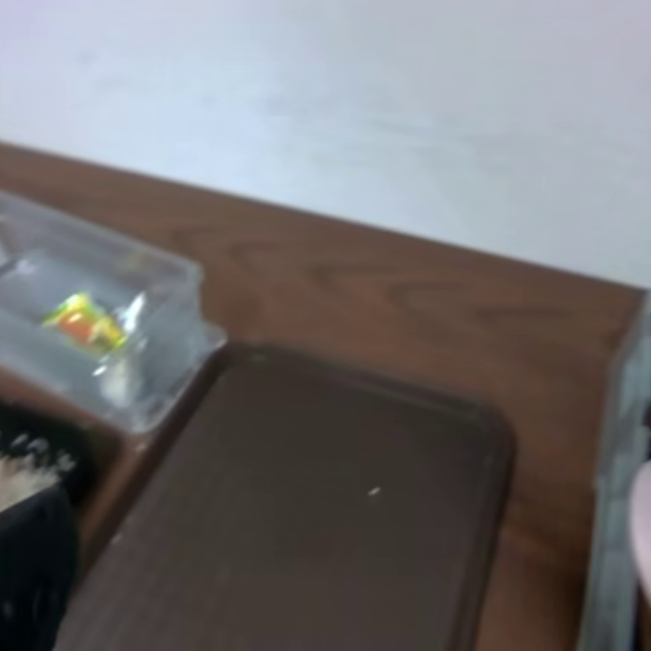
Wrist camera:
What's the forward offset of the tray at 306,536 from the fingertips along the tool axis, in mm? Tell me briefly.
Around 281 mm to go.
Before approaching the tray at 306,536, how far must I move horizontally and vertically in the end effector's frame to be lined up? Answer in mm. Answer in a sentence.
To center the tray at 306,536 on the tool axis, the gripper moves 40 mm to the left and 277 mm down.
